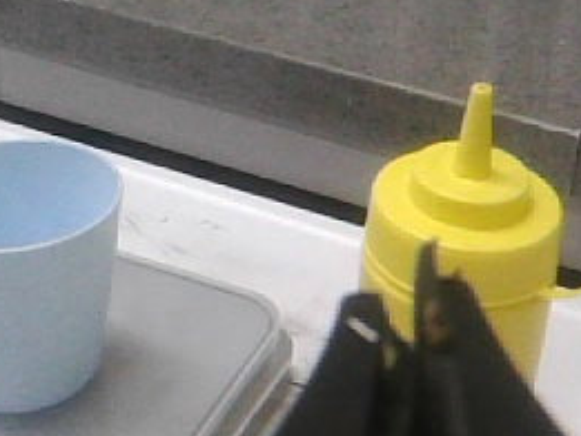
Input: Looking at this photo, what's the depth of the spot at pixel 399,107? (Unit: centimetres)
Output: 57 centimetres.
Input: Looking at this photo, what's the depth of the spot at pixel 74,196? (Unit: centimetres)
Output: 43 centimetres.
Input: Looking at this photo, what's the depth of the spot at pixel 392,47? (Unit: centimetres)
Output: 61 centimetres.
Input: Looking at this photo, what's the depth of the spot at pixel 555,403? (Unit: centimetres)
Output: 51 centimetres.
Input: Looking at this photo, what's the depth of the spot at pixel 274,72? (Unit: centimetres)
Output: 60 centimetres.
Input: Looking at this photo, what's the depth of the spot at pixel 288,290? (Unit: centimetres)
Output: 57 centimetres.
